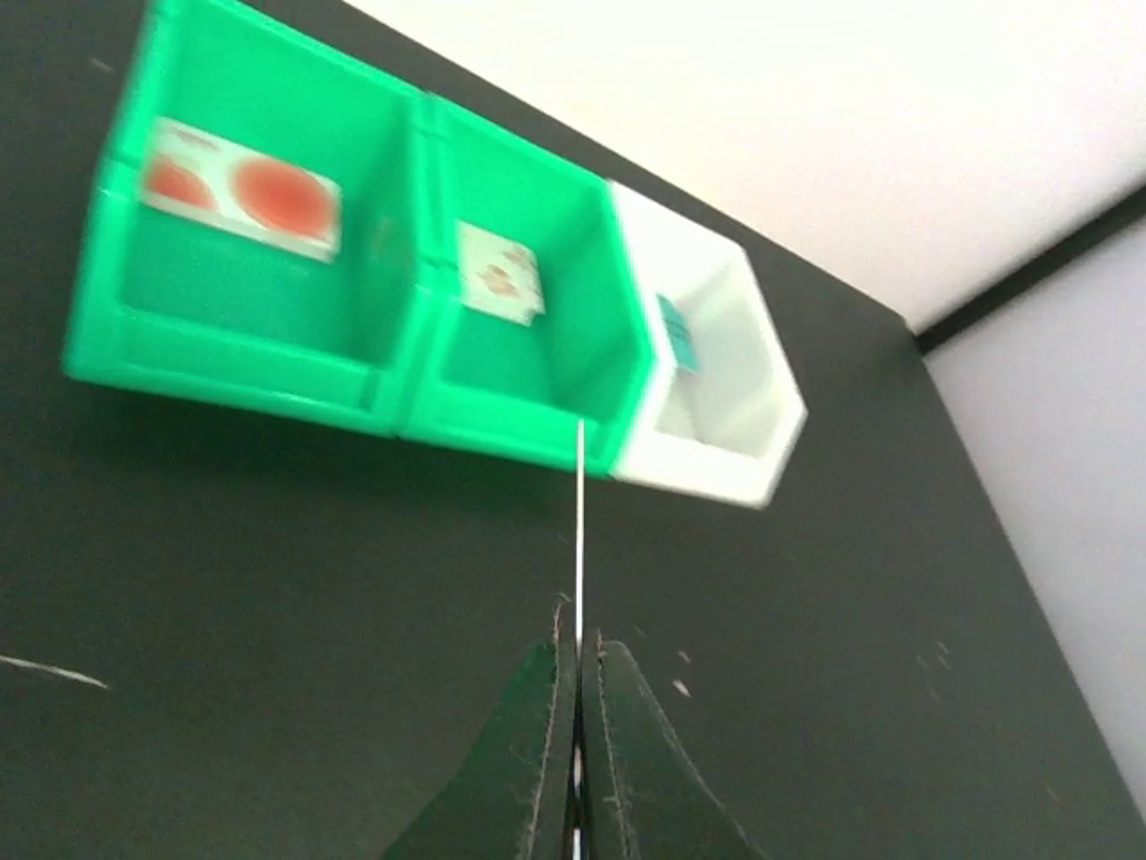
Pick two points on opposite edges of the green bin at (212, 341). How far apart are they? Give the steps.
True span ≈ 12.3 cm
Opposite edges: (97, 179), (437, 241)
Span in the image = √((437 - 97)² + (241 - 179)²) = 346 px
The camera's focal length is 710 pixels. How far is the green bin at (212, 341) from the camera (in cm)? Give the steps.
Distance from the camera = focal length × true span / span in the image = 710 × 12.3 / 346 = 25.2 cm
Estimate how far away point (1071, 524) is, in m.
0.730
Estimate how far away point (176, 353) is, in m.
0.254
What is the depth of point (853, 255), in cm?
79.4
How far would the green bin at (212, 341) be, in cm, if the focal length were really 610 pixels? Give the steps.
Distance from the camera = focal length × true span / span in the image = 610 × 12.3 / 346 = 21.7 cm
